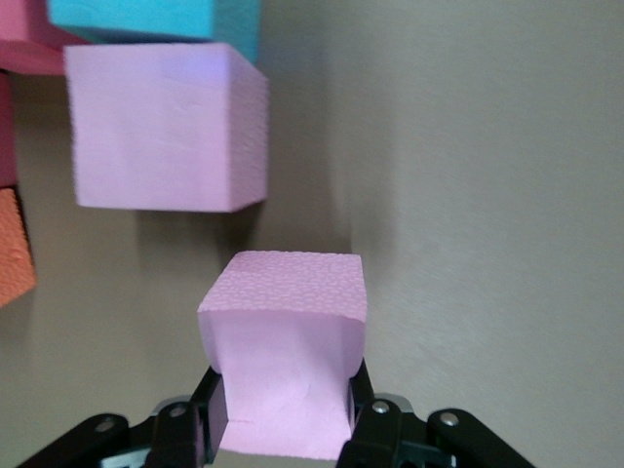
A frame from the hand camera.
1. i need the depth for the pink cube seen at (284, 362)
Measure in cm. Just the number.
13.9
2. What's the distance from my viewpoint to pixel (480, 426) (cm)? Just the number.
10.4
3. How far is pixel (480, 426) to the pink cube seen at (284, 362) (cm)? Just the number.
6.8
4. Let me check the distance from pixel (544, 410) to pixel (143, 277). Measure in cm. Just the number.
23.7
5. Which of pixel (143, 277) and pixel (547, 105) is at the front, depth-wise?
pixel (547, 105)
